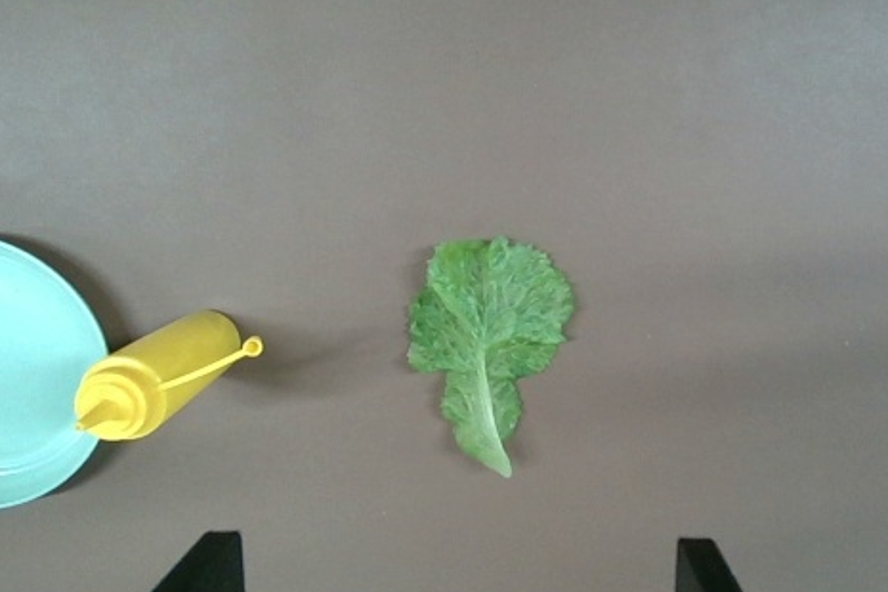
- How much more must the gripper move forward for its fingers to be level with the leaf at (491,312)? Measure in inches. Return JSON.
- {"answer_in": 15}
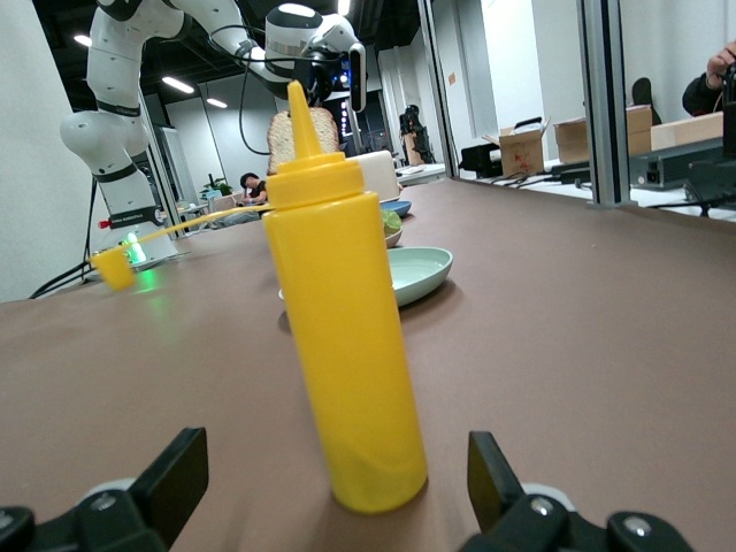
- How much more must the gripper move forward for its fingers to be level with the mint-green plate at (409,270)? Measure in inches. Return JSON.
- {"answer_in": 15}
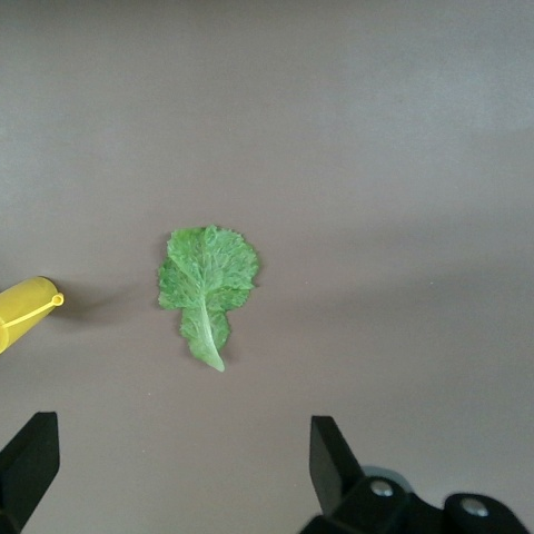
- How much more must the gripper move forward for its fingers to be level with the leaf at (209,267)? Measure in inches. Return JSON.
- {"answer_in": 14}
